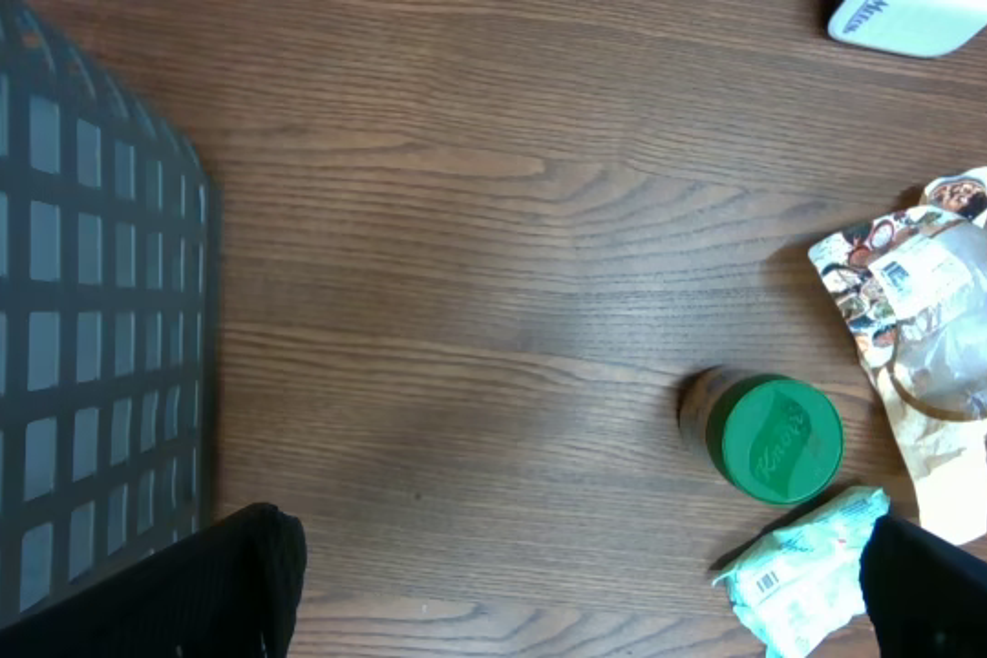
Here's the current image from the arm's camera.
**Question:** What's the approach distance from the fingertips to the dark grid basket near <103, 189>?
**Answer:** Looks like 5.9 in.

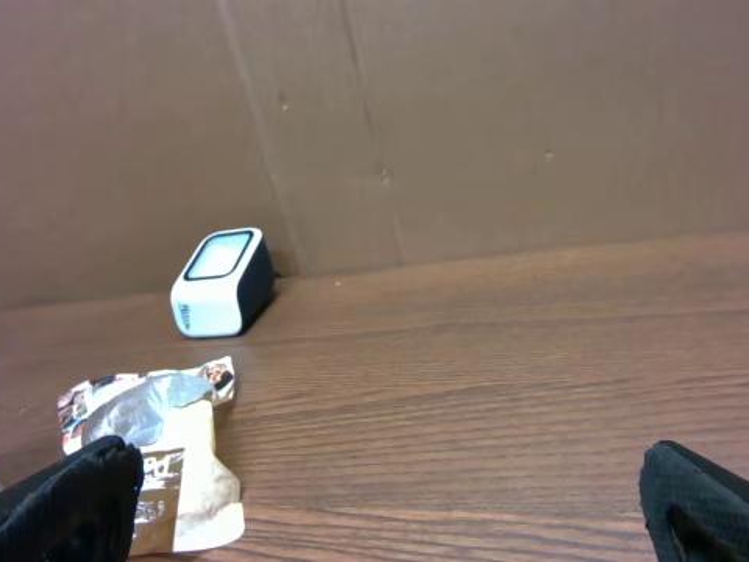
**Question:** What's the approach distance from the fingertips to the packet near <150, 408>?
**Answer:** Looks like 9.4 in.

